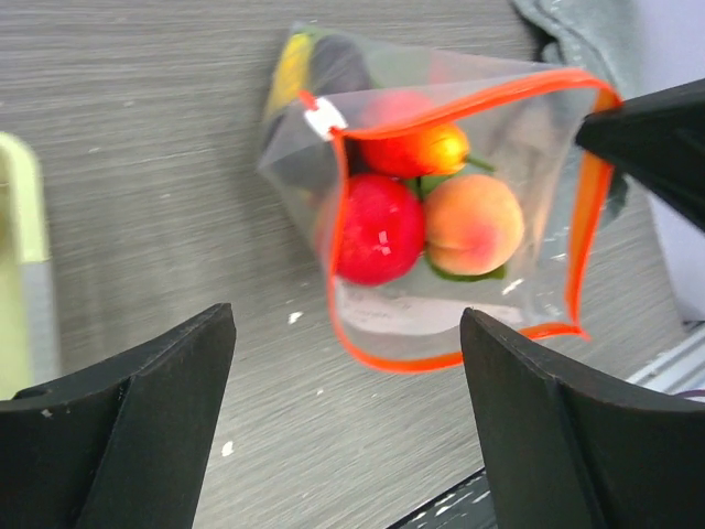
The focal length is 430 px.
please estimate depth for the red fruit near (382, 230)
Approximately 27.2 cm.
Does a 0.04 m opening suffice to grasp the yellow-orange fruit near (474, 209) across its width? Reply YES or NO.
NO
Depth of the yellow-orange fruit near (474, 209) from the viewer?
About 28.5 cm from the camera.
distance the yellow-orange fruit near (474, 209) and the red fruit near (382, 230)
It's about 6.4 cm.
